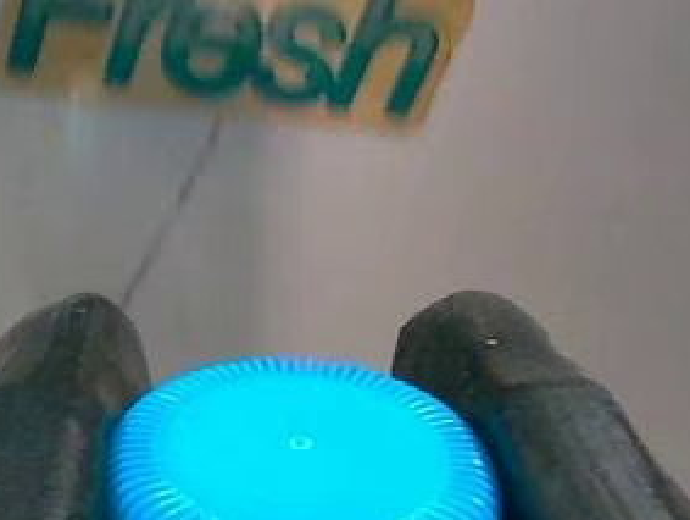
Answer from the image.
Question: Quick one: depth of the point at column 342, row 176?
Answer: 24.7 centimetres.

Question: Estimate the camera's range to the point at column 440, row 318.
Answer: 10.0 centimetres.

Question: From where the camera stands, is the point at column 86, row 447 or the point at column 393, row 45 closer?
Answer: The point at column 86, row 447.

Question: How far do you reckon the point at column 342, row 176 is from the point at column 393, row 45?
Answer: 3.4 centimetres.

